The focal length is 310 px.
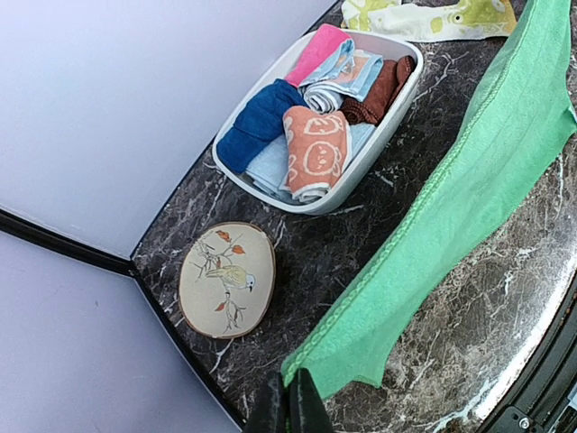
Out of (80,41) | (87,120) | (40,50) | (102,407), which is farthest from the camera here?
(87,120)

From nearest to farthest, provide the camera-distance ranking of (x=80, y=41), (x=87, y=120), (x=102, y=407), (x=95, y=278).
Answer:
1. (x=102, y=407)
2. (x=80, y=41)
3. (x=87, y=120)
4. (x=95, y=278)

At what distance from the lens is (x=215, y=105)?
2.168 ft

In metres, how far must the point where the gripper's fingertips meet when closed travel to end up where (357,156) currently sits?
0.343

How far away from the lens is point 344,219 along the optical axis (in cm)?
45.8

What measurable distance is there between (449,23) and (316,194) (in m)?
0.489

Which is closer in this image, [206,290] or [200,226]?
[206,290]

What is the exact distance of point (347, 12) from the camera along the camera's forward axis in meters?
0.601

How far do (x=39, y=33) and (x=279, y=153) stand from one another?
0.470 meters

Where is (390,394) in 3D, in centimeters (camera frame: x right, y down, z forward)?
(14.1, 22.6, 33.5)

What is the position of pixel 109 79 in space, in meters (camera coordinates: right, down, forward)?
(-0.317, -0.255, 0.473)

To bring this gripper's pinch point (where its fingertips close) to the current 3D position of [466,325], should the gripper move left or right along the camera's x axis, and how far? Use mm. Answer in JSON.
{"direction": "right", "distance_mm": 230}

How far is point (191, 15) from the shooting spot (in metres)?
0.510

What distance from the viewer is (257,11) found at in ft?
1.957

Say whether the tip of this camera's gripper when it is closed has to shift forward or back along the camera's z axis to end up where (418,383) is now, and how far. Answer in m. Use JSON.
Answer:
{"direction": "forward", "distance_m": 0.231}

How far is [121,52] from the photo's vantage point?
1.512ft

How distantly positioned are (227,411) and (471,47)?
2.613 ft

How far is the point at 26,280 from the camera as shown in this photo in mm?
384

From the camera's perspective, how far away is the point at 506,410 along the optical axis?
253 millimetres

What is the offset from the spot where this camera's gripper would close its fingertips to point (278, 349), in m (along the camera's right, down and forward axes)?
(-0.006, 0.140, 0.337)

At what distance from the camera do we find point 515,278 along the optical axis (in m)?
0.311

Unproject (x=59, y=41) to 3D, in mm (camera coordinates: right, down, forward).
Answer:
(-376, -299, 370)

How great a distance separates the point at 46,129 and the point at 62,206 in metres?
0.165

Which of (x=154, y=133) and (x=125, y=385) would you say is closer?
(x=125, y=385)

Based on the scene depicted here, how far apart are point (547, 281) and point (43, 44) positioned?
0.829 metres

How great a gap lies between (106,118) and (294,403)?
0.601 metres

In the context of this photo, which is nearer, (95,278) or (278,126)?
(278,126)
